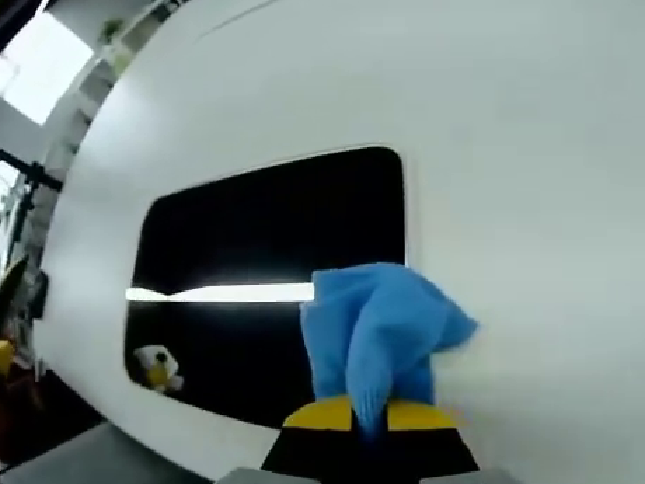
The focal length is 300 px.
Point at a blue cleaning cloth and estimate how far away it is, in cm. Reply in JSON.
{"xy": [376, 326], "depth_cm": 10.4}
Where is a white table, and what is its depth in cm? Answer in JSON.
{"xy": [562, 174], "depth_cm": 13.0}
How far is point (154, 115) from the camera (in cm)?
29.5
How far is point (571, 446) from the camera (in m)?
0.094
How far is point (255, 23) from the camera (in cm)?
29.0
